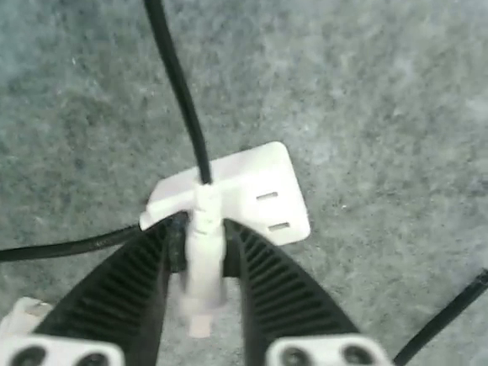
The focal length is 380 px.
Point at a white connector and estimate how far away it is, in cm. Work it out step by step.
Position in the image: (203, 282)
Edges: (187, 261), (222, 261)
Apparent size = 222 − 187 = 35 px
True size ≈ 1.1 cm
Distance from the camera = focal length × true size ÷ apparent size = 380 × 1.1 ÷ 35 = 11.9 cm
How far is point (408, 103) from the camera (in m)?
0.11
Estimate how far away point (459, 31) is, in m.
0.10
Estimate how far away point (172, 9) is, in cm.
10.1
